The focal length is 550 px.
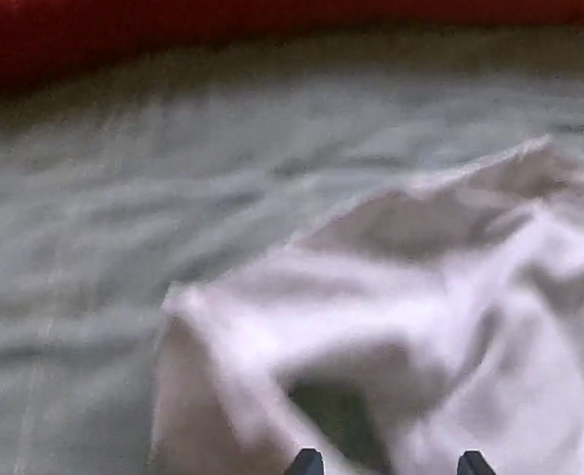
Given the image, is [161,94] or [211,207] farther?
[161,94]

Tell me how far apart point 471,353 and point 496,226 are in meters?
0.09

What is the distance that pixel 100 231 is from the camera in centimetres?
32.6

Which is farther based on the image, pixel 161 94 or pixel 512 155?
pixel 161 94

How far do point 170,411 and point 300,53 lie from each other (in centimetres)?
32.4

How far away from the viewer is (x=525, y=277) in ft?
0.92

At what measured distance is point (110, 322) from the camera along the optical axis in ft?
0.93

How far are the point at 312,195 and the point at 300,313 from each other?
0.289ft

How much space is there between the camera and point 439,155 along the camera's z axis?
13.92 inches

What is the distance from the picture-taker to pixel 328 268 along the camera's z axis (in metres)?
0.29

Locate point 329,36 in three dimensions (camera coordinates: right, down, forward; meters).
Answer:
(0.027, -0.175, 0.460)

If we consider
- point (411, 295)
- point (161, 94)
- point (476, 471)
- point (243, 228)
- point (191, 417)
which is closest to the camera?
point (476, 471)

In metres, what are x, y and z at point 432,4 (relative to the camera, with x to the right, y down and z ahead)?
(0.116, -0.215, 0.458)

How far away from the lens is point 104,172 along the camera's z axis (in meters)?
0.36

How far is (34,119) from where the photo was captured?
415 mm

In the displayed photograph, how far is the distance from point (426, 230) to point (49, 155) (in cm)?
27.3

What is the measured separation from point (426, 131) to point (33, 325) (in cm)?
27.8

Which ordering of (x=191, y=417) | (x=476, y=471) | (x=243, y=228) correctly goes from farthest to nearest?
(x=243, y=228) > (x=191, y=417) > (x=476, y=471)

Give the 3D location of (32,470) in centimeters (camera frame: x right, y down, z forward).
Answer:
(-13.0, 10.3, 22.9)

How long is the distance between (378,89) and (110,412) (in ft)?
0.95

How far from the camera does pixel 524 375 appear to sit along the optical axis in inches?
9.43

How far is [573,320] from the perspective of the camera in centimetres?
26.2

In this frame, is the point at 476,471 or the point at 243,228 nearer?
the point at 476,471
